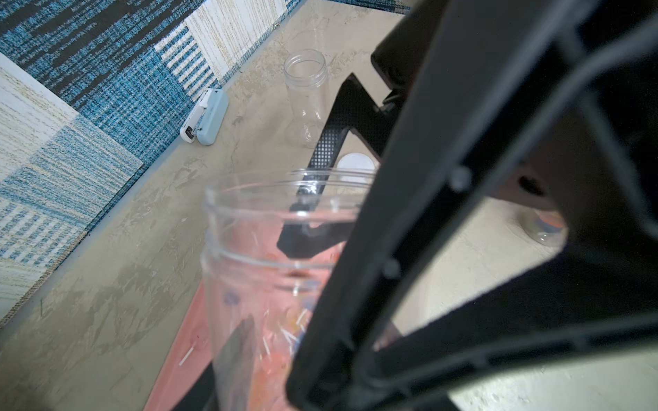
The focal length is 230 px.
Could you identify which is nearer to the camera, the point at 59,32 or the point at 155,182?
the point at 59,32

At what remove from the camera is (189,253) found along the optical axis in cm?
31.2

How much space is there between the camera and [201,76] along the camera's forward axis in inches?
17.02

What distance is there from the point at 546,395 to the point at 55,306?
0.570m

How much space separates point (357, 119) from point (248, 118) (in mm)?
355

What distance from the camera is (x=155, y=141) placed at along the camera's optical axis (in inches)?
15.88

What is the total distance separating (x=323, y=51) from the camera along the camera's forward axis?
0.448m

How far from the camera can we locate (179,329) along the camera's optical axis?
0.275m

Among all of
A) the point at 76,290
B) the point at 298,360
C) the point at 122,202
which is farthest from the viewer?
the point at 122,202

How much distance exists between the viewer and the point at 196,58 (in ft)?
1.350

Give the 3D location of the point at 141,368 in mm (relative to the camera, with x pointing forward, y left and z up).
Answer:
(262, 215, -175)

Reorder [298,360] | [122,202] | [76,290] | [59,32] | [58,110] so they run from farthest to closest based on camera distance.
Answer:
[122,202] > [76,290] > [58,110] > [59,32] > [298,360]

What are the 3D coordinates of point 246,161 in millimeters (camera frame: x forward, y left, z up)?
(364, 132, 66)

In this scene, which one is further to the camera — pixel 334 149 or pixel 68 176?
pixel 68 176

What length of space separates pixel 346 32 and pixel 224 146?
0.328 metres

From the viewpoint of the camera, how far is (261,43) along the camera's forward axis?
1.658 ft

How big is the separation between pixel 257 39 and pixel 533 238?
0.593 metres

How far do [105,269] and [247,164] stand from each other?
23.9 cm

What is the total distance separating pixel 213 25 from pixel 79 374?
527mm

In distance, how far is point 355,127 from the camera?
102 millimetres

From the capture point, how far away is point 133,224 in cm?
33.9

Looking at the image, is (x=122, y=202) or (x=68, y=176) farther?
(x=122, y=202)

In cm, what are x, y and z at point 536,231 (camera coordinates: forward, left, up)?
(27.1, -23.0, -2.6)
